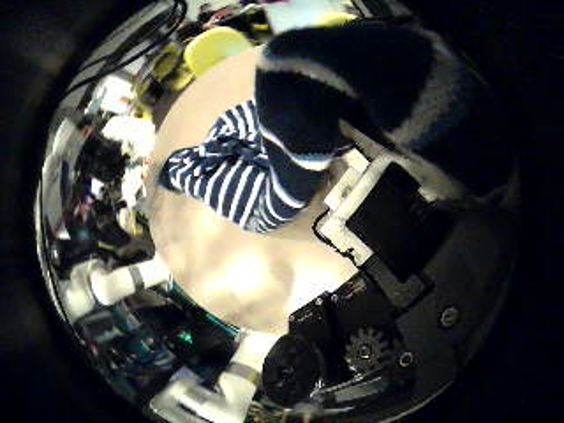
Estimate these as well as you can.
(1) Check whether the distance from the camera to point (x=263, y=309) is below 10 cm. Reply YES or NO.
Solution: NO
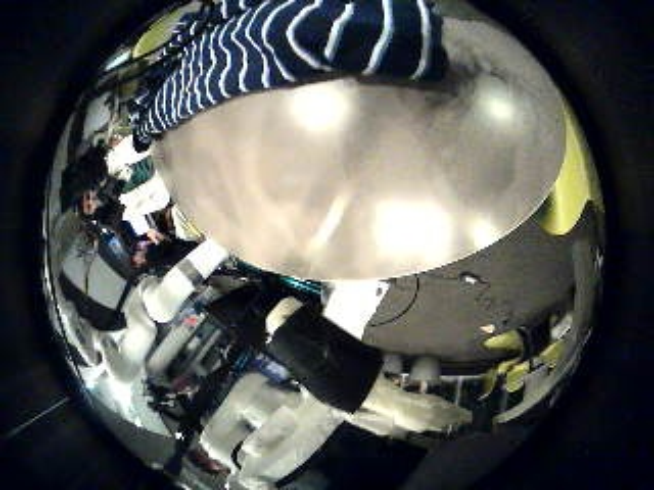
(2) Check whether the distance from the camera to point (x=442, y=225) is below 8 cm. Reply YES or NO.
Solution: NO
